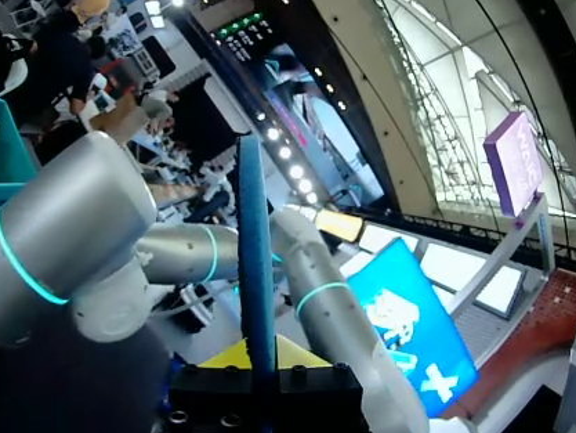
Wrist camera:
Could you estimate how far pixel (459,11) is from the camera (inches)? 135.4
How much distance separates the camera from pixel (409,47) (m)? 5.010
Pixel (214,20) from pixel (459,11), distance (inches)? 215.8
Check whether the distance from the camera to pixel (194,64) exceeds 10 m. No.
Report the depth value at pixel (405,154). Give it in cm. 606.5
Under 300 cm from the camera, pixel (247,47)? No.
